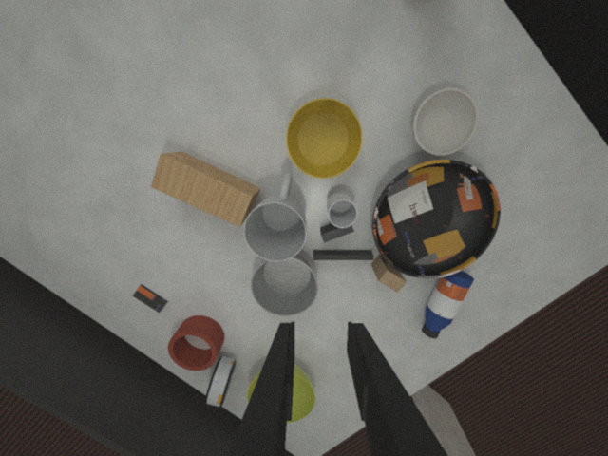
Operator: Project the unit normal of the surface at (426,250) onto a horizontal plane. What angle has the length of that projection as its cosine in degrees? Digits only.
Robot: 65
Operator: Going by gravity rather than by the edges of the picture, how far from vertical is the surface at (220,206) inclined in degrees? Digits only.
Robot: 90
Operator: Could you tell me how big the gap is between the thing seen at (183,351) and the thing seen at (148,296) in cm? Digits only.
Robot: 4.8
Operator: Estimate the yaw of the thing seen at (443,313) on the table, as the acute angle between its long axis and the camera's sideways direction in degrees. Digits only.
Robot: 75
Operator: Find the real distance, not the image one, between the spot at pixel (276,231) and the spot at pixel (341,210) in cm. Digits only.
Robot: 12.0
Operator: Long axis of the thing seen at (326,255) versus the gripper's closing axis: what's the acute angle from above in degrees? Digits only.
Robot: 1
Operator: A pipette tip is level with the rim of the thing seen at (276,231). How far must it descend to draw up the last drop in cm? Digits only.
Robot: 10.3
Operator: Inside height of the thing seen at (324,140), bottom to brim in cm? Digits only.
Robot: 4.5
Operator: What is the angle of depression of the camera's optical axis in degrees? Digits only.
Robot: 71
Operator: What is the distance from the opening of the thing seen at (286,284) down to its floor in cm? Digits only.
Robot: 4.7
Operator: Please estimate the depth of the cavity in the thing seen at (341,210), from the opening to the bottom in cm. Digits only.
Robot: 5.8
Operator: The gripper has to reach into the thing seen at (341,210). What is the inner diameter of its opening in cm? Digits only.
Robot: 4.2
